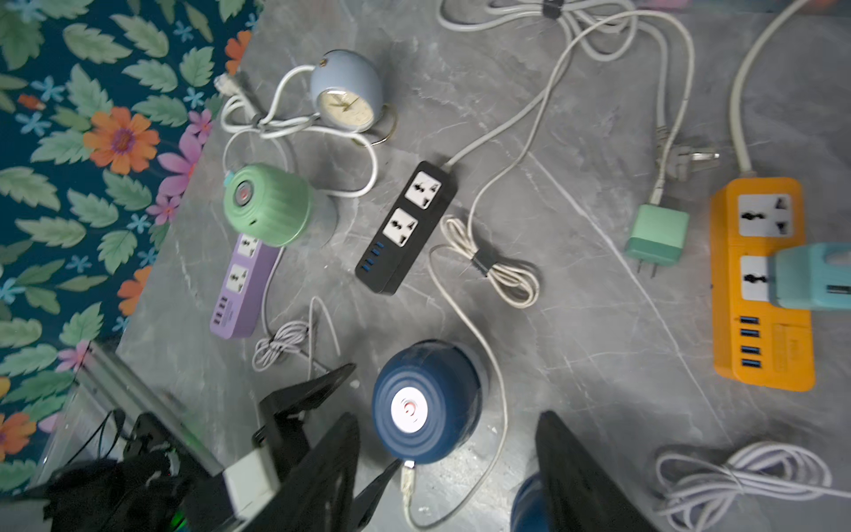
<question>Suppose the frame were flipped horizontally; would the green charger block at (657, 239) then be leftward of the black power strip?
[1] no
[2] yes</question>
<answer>2</answer>
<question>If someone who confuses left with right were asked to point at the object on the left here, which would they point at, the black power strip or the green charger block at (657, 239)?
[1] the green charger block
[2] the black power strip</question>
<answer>1</answer>
